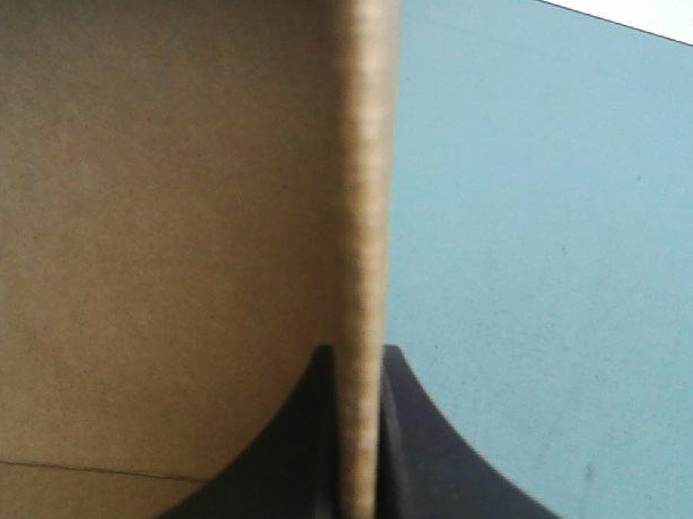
Input: What's the distance to pixel (599, 140) from the camera position? Roughly is fine.
Output: 43 centimetres.
Input: So how far away from us is pixel (635, 455) in this picture? Roughly is fine.
Output: 36 centimetres.
Input: What distance is pixel (174, 154) from the camera at? Roughly is fine.
Output: 16 centimetres.
Input: Out of pixel (110, 190) and pixel (447, 404), which is closer in?
Output: Pixel (110, 190).
